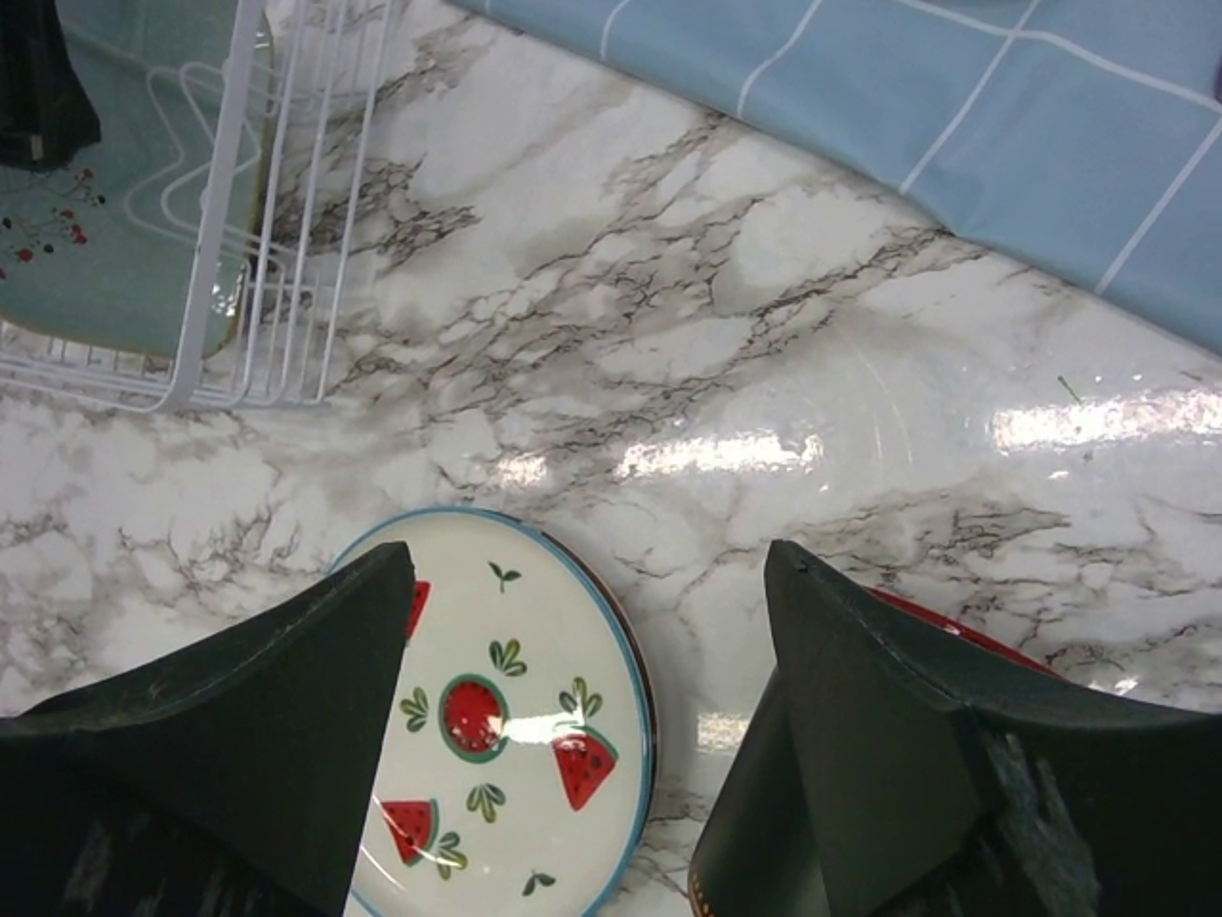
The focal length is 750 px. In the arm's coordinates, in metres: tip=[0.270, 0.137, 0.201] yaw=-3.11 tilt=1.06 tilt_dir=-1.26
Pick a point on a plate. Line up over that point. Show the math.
Plate: at (516, 772)
Spot straight below the gripper: (794, 556)
Offset right in the picture ~ -0.128 m
Offset up in the picture ~ -0.098 m
Picture right, in the arm's axes = (cos(yaw), sin(yaw)) = (cos(-3.11), sin(-3.11)) = (-1.000, -0.032)
Picture up, in the arm's axes = (-sin(yaw), cos(yaw)) = (0.032, -1.000)
Move = offset right * picture right + offset up * picture up = -0.128 * (-1.000, -0.032) + (-0.098) * (0.032, -1.000) = (0.125, 0.102) m
New position = tip + move = (0.270, 0.137) + (0.125, 0.102) = (0.395, 0.239) m
Length of the move = sqrt(0.125**2 + 0.102**2) = 0.161 m
Lined up before moving (within 0.02 m)? 0.161 >= 0.02, so no
